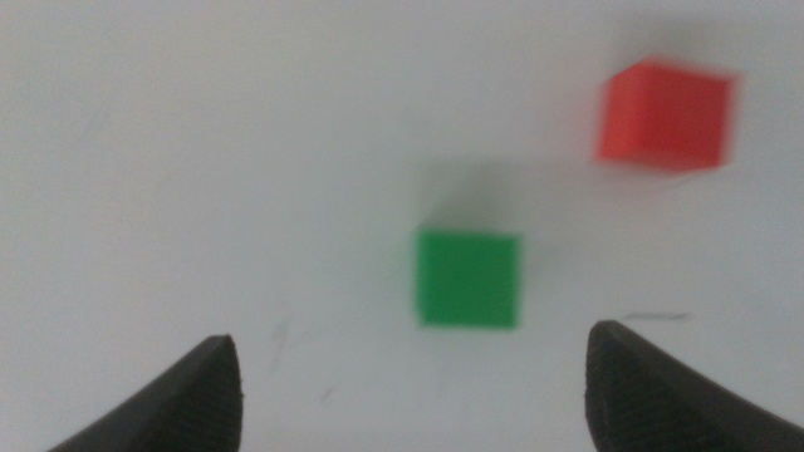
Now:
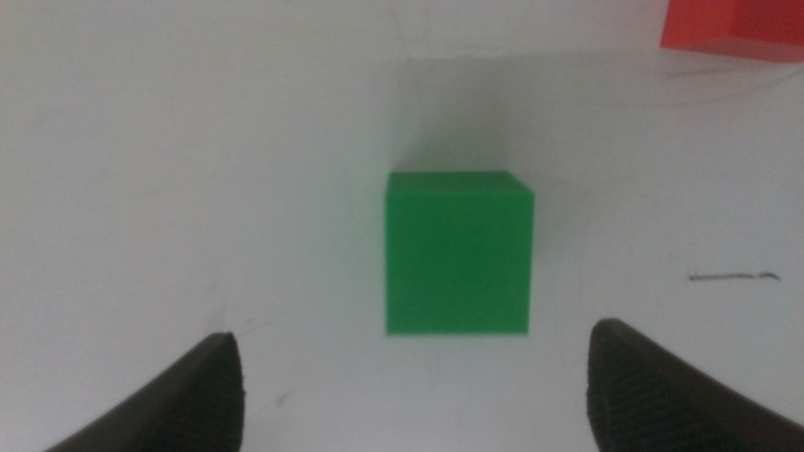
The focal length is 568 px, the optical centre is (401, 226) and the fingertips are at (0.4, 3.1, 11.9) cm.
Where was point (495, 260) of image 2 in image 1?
[495, 275]
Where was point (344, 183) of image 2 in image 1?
[384, 234]
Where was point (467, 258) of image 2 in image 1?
[476, 273]
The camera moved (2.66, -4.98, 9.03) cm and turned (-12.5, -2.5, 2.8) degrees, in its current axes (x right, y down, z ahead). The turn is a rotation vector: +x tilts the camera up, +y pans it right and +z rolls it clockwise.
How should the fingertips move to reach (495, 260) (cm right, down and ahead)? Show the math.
Same point in image 1: (495, 275)
Lens distortion: small
Without the rotation = (495, 275) rotated by (12.5, 2.5, -2.8) degrees = (521, 145)
Shift in y = 145 - 260 = -115 px
Pixels from centre = 145 - 226 = -81 px
Depth = (focal length * move down - pixels from centre * move ahead) / shift = (568 * (-4.98) - (-81) * 9.03) / (-115) = (-2828.64 - (-731.43)) / (-115) = -2097.21 / (-115) = 18.2 cm
Right of the camera = (x - centre x) * depth / focal length = (495 - 401) * 18.2 / 568 = 3.0 cm
Down from the camera = (y - centre y) * depth / focal length = (260 - 226) * 18.2 / 568 = 1.1 cm
From the fingertips = (right, down, depth) - fingertips = (3.0, 1.1, 18.2) - (0.4, 3.1, 11.9) = (2.6, -2.0, 6.3) cm
Is that point where the fingertips would close? no
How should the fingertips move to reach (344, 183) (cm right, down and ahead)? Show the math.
Same point in image 1: (384, 234)
Lens distortion: small
Without the rotation = (384, 234) rotated by (12.5, 2.5, -2.8) degrees = (406, 109)
Shift in y = 109 - 183 = -74 px
Pixels from centre = 109 - 226 = -117 px
Depth = (focal length * move down - pixels from centre * move ahead) / shift = (568 * (-4.98) - (-117) * 9.03) / (-74) = (-2828.64 - (-1056.51)) / (-74) = -1772.13 / (-74) = 23.9 cm
Right of the camera = (x - centre x) * depth / focal length = (344 - 401) * 23.9 / 568 = -2.4 cm
Down from the camera = (y - centre y) * depth / focal length = (183 - 226) * 23.9 / 568 = -1.8 cm
From the fingertips = (right, down, depth) - fingertips = (-2.4, -1.8, 23.9) - (0.4, 3.1, 11.9) = (-2.8, -4.9, 12.0) cm
Is that point where the fingertips would close? no
